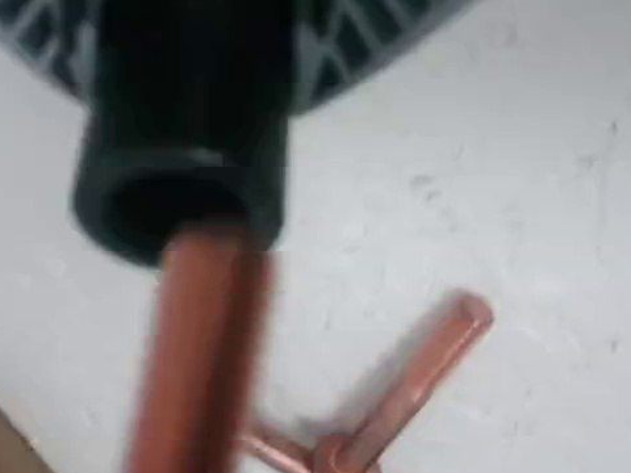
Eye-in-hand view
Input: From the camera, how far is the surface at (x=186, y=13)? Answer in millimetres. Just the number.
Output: 71
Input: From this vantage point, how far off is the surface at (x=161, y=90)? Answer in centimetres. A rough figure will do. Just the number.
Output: 7
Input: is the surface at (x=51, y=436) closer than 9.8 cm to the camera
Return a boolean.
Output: false
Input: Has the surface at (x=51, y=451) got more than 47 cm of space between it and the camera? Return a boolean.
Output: false
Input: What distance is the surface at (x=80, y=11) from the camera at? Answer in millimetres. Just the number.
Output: 73
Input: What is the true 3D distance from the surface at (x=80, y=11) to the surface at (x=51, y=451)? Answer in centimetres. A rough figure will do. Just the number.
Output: 20
